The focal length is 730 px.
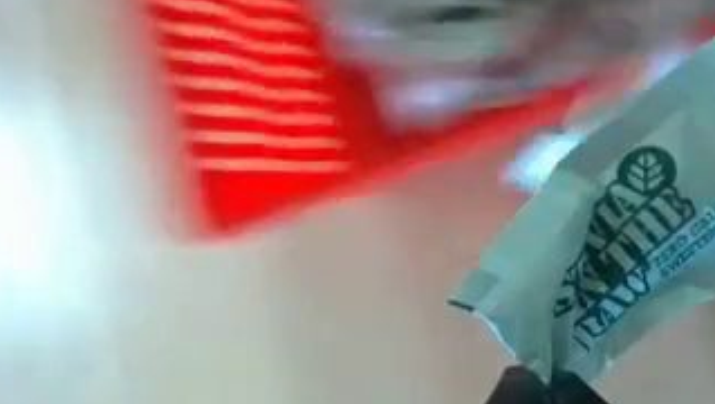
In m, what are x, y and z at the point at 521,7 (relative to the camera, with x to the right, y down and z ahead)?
(0.041, -0.048, 0.182)

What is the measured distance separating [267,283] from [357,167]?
0.167 feet

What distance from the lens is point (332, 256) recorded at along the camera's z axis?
0.223 meters

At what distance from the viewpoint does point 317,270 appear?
0.226 m

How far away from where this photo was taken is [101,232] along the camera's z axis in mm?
270

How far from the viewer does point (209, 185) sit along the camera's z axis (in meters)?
0.188

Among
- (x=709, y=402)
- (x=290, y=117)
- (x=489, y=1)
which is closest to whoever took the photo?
(x=709, y=402)

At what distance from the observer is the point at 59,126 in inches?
11.08

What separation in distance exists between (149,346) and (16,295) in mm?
65

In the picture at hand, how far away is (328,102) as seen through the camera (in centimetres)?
22.1

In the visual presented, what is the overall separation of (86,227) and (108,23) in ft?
0.230

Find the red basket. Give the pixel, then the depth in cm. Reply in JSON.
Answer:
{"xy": [281, 79], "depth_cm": 22.1}

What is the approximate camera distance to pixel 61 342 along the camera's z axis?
0.911 feet

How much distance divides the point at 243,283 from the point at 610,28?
0.136m

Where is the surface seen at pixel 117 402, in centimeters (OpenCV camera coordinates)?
(-8.2, 7.0, 26.3)

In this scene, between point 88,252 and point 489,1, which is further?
point 88,252

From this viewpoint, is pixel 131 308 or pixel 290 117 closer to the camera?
pixel 290 117

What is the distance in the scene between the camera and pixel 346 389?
219 millimetres
